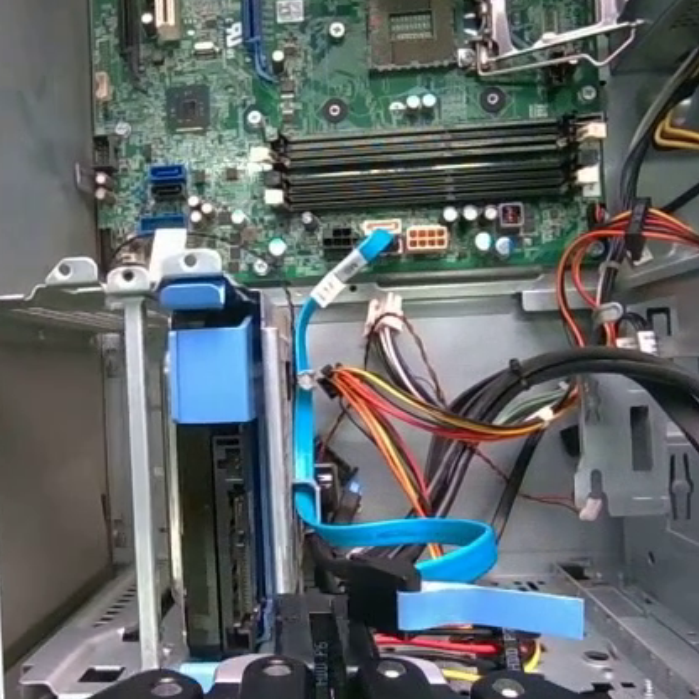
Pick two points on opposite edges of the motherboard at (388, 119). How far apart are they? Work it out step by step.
Physical size ≈ 24.3 cm
Endpoints: (94, 119), (599, 119)
Apparent size = 599 - 94 = 505 px
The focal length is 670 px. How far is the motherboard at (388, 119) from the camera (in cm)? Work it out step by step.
Distance = focal length × physical size / apparent size = 670 × 24.3 / 505 = 32.2 cm
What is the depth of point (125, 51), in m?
0.330
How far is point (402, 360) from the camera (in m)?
0.307
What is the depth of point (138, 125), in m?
0.334
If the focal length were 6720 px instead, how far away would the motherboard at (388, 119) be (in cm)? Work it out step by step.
Distance = focal length × physical size / apparent size = 6720 × 24.3 / 505 = 323.4 cm
